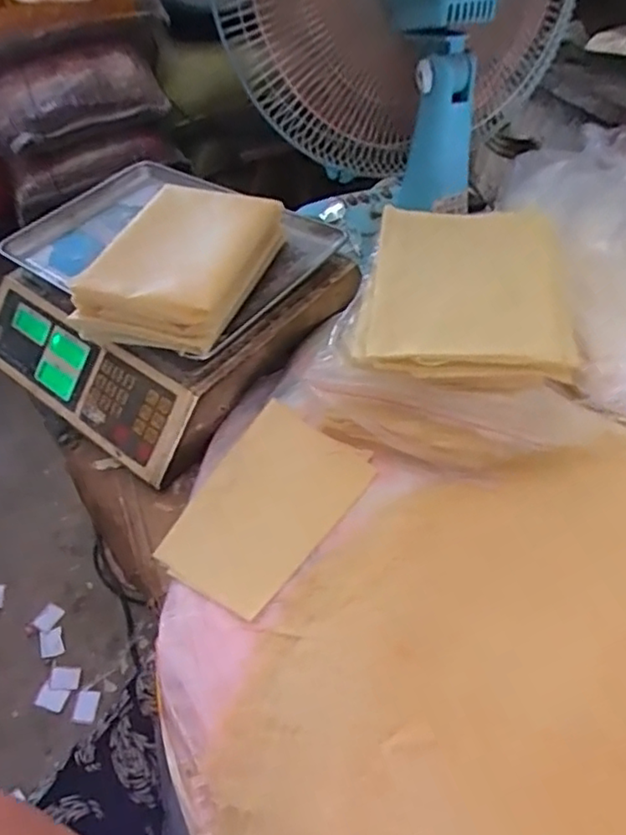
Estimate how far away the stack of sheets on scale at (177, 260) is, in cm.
61.6
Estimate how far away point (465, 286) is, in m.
0.529
